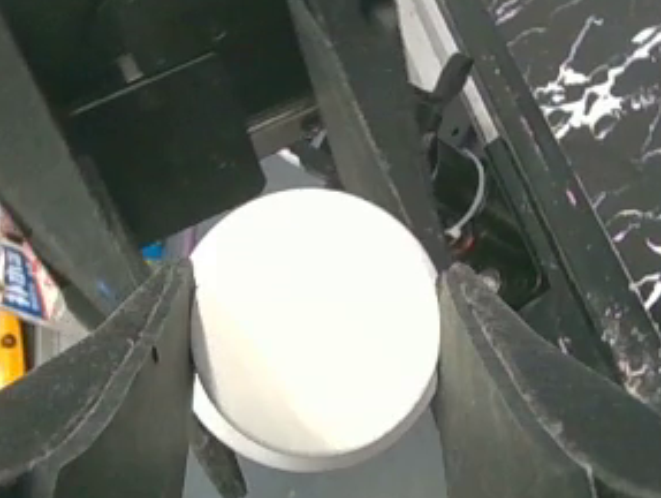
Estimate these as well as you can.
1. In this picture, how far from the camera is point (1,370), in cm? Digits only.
269
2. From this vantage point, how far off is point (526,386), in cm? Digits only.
9
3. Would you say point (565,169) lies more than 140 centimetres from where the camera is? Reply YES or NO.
NO.
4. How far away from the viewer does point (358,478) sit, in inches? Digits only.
25
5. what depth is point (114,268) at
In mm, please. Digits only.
183
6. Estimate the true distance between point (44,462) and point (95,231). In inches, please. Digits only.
4
